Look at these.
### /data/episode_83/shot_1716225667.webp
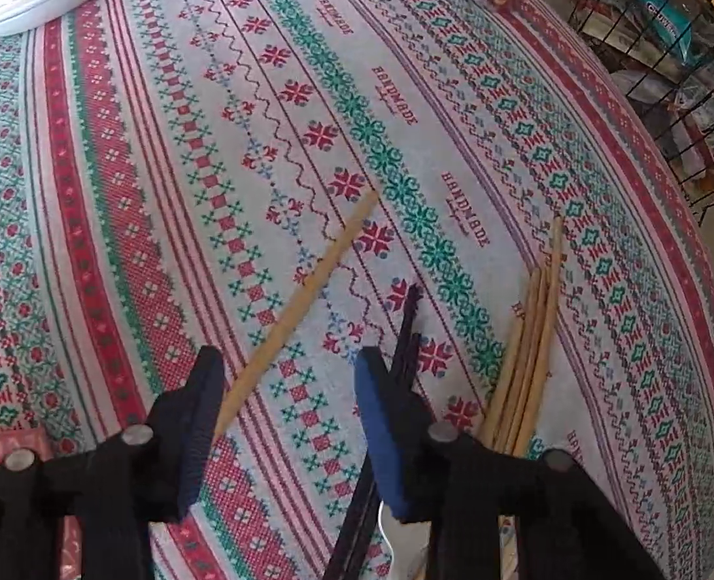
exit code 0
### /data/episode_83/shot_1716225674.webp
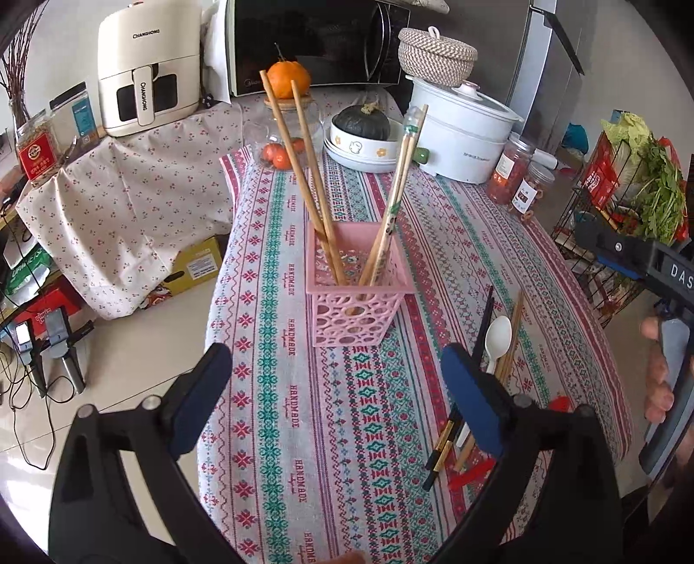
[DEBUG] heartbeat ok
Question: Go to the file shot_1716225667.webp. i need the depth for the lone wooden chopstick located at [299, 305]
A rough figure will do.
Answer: About 17cm

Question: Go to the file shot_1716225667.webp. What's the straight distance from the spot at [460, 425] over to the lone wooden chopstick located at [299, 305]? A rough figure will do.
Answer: About 9cm

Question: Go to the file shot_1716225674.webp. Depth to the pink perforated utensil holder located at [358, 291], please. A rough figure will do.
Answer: About 18cm

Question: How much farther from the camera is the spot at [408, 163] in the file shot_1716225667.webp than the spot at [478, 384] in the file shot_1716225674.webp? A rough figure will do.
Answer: 11cm

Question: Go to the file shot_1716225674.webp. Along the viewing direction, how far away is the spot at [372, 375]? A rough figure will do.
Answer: About 24cm

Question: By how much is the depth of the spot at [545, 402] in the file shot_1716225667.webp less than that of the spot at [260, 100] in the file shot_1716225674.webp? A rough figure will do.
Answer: 30cm

